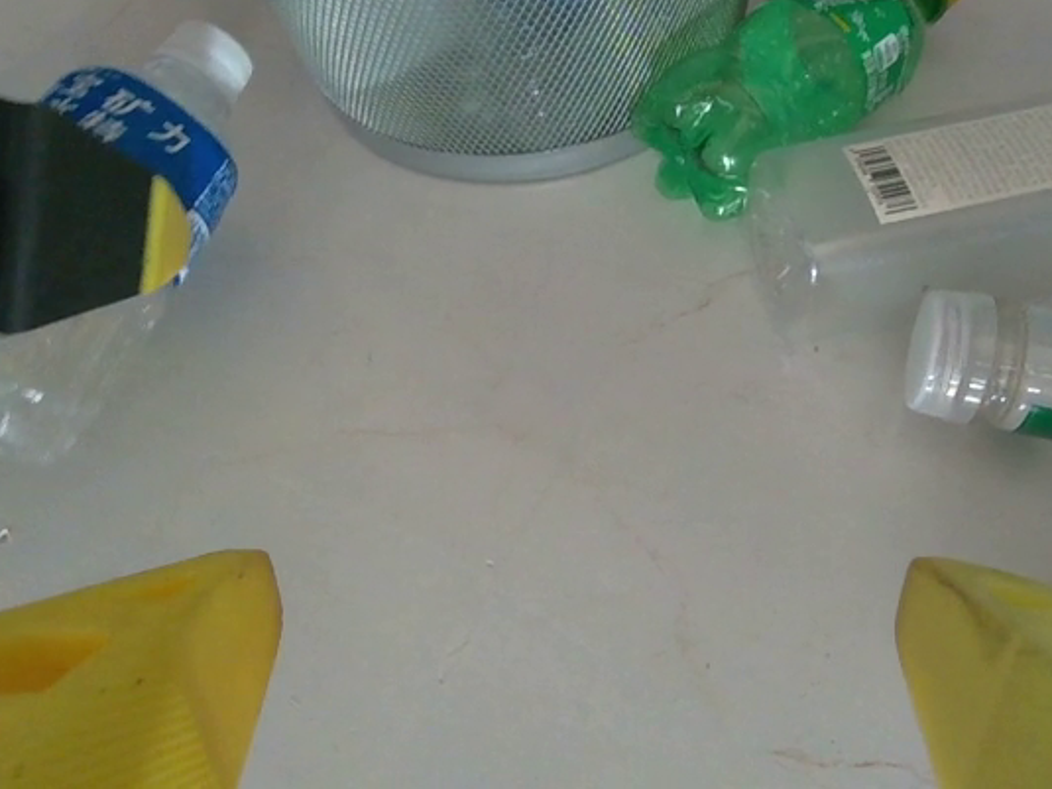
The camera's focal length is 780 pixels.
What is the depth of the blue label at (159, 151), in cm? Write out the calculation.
Physical size ≈ 6.2 cm
Opposite edges: (83, 69), (220, 216)
Size in the image = √((220 − 83)² + (216 − 69)²) = 201 px
Distance = focal length × physical size ÷ size in the image = 780 × 6.2 ÷ 201 = 24.1 cm
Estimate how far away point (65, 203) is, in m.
0.194
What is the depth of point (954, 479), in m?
0.247
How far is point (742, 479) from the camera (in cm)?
25.4
